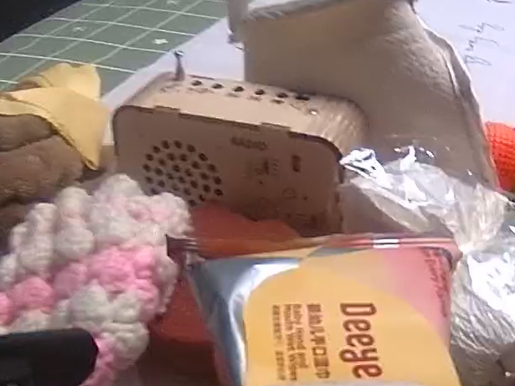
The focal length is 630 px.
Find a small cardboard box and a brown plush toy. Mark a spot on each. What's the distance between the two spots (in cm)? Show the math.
Small cardboard box: at (256, 151), depth ≈ 26.4 cm
Brown plush toy: at (14, 162), depth ≈ 26.6 cm
Gap in the image plane ≈ 11.9 cm
Depth gap = 26.6 - 26.4 = 0.2 cm
Distance = √(gap in the image plane² + depth gap²) = √(11.9² + 0.2²) = 11.9 cm
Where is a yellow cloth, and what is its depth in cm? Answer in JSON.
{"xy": [65, 98], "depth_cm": 31.4}
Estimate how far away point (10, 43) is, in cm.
52.0
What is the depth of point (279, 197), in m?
0.274
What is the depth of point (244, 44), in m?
0.294
